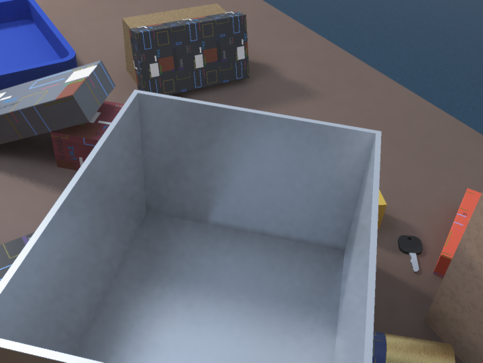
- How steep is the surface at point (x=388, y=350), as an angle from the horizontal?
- Approximately 18 deg
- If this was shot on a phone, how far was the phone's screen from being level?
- Approximately 49 deg
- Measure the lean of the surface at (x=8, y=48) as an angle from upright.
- Approximately 90 deg
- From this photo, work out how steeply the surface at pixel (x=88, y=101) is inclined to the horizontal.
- Approximately 65 deg
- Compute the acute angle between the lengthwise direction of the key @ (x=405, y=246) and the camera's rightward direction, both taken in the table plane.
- Approximately 85 deg
